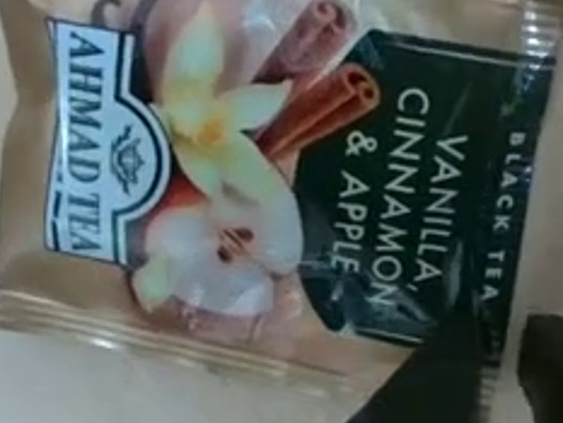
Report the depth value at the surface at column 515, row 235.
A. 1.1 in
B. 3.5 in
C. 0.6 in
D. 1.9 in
B
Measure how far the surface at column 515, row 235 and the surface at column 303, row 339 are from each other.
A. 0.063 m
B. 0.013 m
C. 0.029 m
C
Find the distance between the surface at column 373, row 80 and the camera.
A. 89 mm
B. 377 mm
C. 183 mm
A
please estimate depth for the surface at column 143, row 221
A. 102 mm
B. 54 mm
A
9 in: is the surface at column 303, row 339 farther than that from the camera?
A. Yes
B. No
B
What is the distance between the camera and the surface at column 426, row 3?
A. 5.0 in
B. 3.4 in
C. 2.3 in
B
